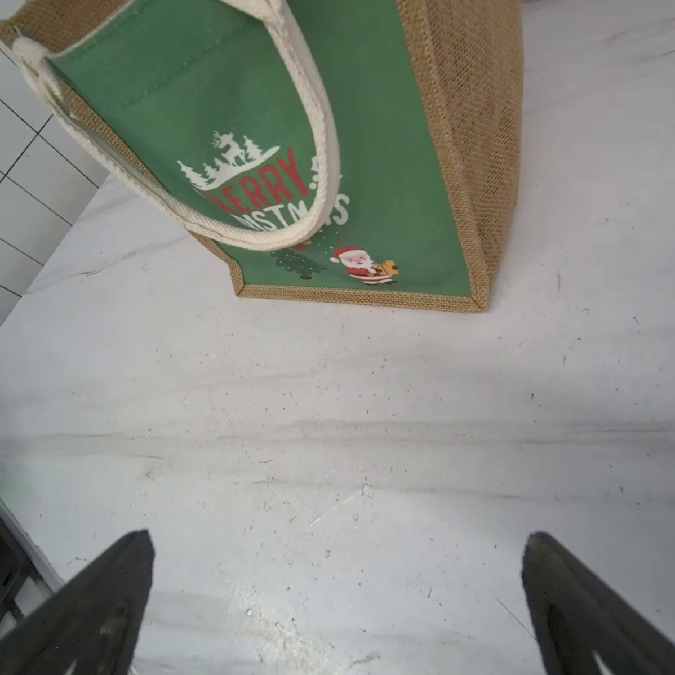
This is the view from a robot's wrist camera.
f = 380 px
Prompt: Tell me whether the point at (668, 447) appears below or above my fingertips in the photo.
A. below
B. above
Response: B

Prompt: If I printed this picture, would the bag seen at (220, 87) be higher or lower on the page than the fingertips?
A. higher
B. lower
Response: A

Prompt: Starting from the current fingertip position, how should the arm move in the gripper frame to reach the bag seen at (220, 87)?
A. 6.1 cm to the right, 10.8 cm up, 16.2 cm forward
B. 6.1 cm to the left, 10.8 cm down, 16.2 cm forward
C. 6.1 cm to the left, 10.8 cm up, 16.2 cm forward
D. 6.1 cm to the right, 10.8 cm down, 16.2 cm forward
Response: C

